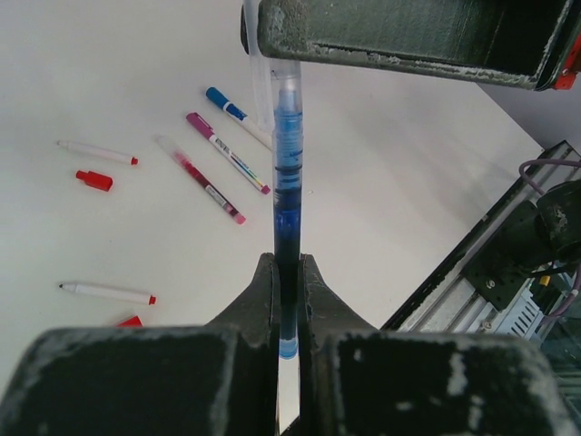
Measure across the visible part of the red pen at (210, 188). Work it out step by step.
True size ≈ 15.0 cm
Opposite edges: (157, 134), (243, 221)
Size in pixels = √((243 − 157)² + (221 − 134)²) = 122 px
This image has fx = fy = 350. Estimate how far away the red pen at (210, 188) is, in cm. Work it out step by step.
Distance = focal length × true size / size in pixels = 350 × 15.0 / 122 = 43.0 cm
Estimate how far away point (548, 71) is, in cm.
9.7
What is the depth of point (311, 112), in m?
0.51
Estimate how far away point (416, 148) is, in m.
0.54
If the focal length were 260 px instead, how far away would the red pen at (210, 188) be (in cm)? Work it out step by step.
Distance = focal length × true size / size in pixels = 260 × 15.0 / 122 = 32.0 cm
